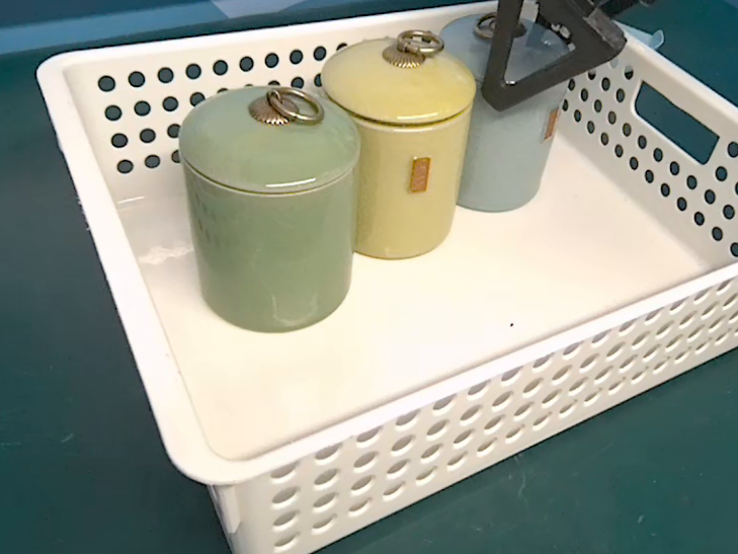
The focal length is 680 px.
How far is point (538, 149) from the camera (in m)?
0.397
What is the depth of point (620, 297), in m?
0.377
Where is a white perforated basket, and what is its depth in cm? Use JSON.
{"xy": [657, 257], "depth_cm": 40.6}
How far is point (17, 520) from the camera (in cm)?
25.3
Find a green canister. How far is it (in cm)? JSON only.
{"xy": [265, 148], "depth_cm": 28.3}
